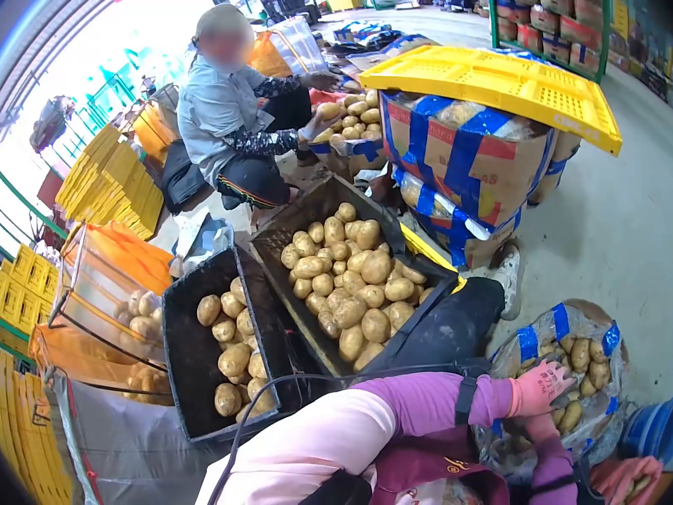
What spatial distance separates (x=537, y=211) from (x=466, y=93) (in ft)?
2.325

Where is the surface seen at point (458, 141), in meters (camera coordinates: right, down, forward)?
(0.228, -0.209, 0.416)

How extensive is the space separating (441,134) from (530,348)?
49.5 cm

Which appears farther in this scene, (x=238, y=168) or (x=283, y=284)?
(x=283, y=284)

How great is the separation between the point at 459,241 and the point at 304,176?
0.871m

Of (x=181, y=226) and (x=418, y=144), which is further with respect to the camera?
(x=181, y=226)

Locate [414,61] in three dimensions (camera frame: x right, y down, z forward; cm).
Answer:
(20.2, -50.9, 52.7)

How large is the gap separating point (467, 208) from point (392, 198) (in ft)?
1.422

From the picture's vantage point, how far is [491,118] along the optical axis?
1.227 ft

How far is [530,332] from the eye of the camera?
0.431 metres

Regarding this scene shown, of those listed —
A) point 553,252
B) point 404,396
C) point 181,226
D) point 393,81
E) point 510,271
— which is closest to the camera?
point 404,396

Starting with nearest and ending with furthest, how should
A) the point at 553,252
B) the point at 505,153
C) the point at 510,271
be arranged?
1. the point at 505,153
2. the point at 510,271
3. the point at 553,252

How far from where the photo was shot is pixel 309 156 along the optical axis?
1.314 m

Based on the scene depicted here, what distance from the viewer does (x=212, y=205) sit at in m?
1.465

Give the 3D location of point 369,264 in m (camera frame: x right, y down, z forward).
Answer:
(0.099, 0.035, 0.779)

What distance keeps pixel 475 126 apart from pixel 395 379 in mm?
454

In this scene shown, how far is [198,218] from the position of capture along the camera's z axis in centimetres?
100.8

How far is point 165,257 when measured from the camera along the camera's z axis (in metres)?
1.003

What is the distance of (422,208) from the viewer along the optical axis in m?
0.690

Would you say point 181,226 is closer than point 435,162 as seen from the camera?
No

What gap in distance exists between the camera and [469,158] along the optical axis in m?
0.435

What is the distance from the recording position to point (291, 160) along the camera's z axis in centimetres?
138.7

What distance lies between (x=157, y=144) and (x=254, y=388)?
2.040 meters
